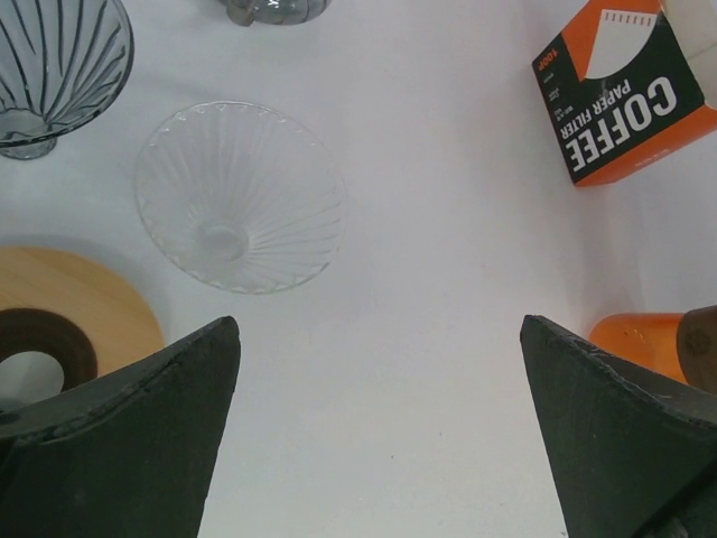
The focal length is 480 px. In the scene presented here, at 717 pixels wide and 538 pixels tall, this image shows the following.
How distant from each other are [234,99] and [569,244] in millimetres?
293

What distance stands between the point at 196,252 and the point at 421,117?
0.696 ft

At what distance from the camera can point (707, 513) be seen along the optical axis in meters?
0.06

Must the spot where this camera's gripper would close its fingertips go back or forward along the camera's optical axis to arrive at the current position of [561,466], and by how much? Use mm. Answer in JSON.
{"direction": "back", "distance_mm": 34}

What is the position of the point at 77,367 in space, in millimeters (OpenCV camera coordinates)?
(-128, 45, 226)

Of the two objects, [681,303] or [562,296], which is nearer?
[562,296]

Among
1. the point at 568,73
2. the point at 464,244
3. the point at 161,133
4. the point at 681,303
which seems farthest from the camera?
the point at 681,303

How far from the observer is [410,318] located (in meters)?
0.33

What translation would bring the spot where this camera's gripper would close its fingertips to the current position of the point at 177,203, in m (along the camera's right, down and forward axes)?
(-0.096, -0.051, 0.093)

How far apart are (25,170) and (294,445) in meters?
0.21

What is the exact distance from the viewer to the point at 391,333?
1.041 ft

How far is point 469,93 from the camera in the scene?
413 millimetres

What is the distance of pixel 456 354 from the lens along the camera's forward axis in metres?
0.33

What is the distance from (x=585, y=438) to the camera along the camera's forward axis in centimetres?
10.1

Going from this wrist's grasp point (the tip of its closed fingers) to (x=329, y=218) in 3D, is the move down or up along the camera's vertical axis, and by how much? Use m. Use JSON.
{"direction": "up", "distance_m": 0.044}

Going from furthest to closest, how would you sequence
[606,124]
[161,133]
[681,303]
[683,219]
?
[683,219] → [681,303] → [606,124] → [161,133]

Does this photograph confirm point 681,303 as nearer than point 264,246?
No

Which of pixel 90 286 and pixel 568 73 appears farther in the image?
pixel 568 73

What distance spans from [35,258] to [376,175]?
0.21m

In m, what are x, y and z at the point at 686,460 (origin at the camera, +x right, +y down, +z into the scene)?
(0.048, 0.028, 0.067)

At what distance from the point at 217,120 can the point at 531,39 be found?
0.37m

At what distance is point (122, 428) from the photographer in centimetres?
8.6

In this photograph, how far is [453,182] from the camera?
376 mm

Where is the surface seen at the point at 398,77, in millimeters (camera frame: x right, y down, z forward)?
(32, -153, 385)

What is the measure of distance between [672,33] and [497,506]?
350mm

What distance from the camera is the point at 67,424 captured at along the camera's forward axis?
0.243 feet

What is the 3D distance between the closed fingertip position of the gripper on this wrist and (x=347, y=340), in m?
0.16
